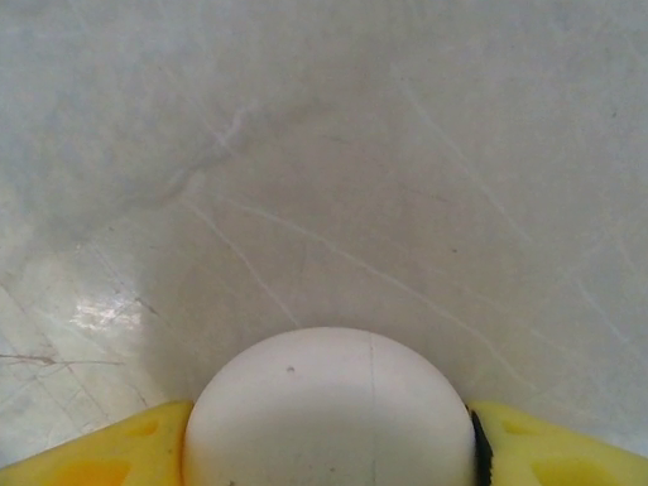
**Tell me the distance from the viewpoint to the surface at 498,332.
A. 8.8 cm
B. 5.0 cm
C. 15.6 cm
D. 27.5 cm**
A.

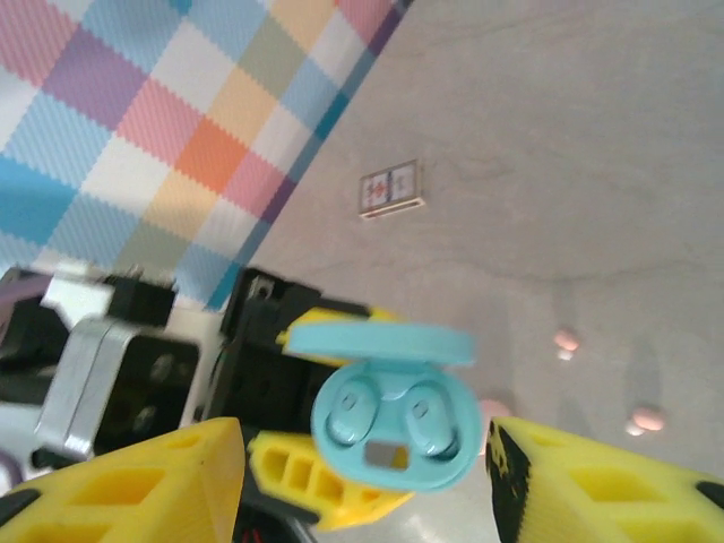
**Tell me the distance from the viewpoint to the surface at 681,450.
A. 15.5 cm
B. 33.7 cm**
B.

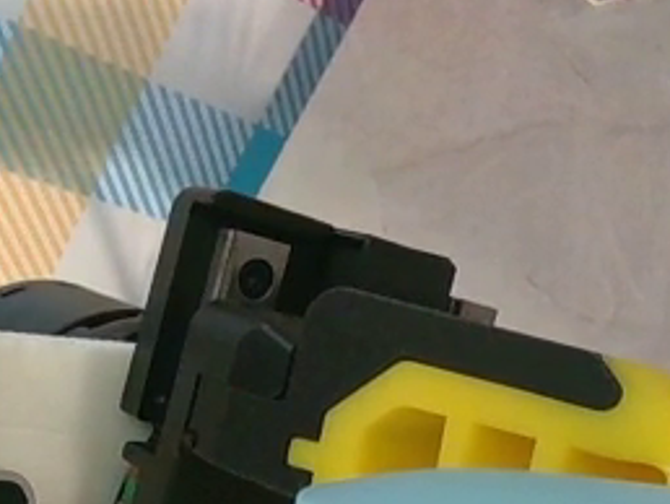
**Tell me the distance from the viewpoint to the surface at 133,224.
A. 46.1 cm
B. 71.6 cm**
B.

